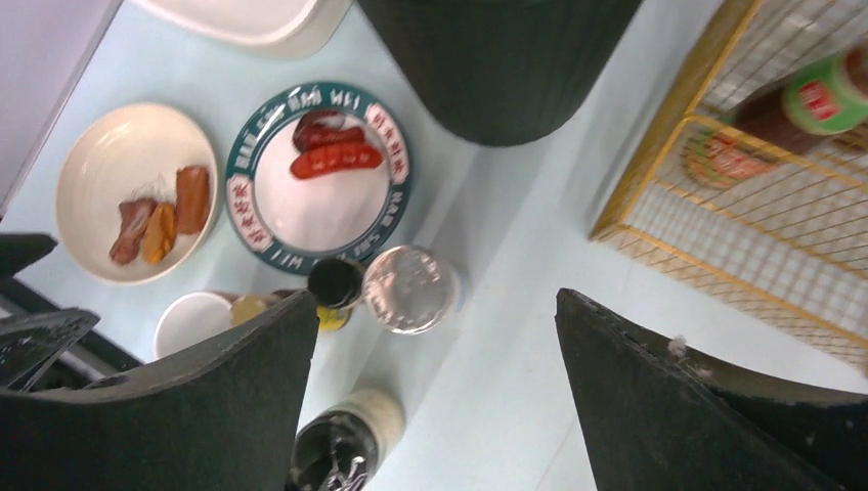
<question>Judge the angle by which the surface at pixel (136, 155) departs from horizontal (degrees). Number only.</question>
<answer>4</answer>
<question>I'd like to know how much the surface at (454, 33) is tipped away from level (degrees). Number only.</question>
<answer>83</answer>
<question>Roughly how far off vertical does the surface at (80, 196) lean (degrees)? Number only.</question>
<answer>58</answer>
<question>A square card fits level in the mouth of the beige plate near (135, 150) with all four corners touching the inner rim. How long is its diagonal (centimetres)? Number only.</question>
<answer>18</answer>
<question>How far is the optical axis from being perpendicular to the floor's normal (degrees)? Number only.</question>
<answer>78</answer>
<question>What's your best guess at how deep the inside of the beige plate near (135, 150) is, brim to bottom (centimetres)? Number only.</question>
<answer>2</answer>
